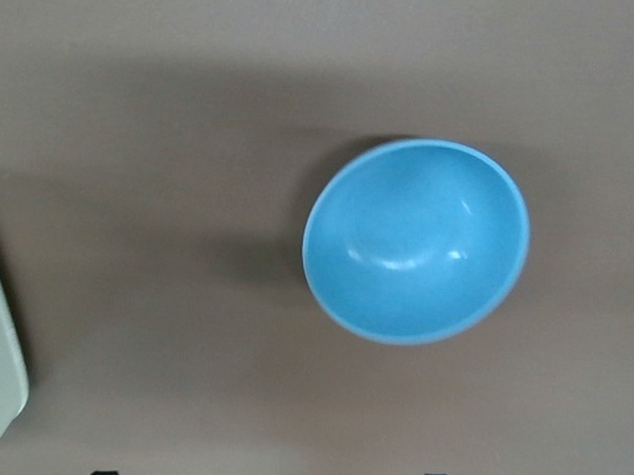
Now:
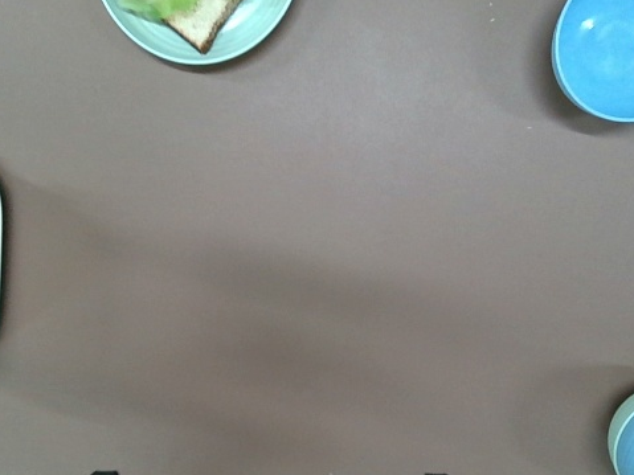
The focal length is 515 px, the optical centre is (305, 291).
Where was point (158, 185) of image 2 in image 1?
[219, 140]
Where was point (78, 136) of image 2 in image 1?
[66, 79]
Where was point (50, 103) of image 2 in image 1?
out of view
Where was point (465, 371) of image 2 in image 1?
out of view
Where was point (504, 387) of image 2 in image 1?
out of view
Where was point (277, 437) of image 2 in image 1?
[425, 433]
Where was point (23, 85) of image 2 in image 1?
out of view
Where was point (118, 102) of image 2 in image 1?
[121, 3]
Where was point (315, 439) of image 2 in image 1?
[475, 427]
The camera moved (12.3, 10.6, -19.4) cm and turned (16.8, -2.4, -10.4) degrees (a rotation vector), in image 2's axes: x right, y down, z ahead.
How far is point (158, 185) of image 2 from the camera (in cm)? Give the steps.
In image 1: (219, 140)
Lens distortion: small
Corrected for the turn = (219, 140) rotated by (-16.8, 2.4, 10.4) degrees = (258, 284)
Parallax in x = 258 - 158 = 100 px
Pixels from centre = 258 - 305 = -47 px
Depth = (focal length · move right - pixels from centre · move ahead) / parallax = (515 · 12.3 - (-47) · (-19.4)) / 100 = (6334.5 - 911.8) / 100 = 5422.7 / 100 = 54.2 cm
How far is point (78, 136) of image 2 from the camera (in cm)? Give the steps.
In image 1: (66, 79)
Lens distortion: small
Corrected for the turn = (66, 79) rotated by (-16.8, 2.4, 10.4) degrees = (135, 209)
Parallax in y = 209 - 136 = 73 px
Pixels from centre = 209 - 291 = -82 px
Depth = (focal length · move down - pixels from centre · move ahead) / parallax = (515 · 10.6 - (-82) · (-19.4)) / 73 = (5459 - 1590.8) / 73 = 3868.2 / 73 = 53.0 cm
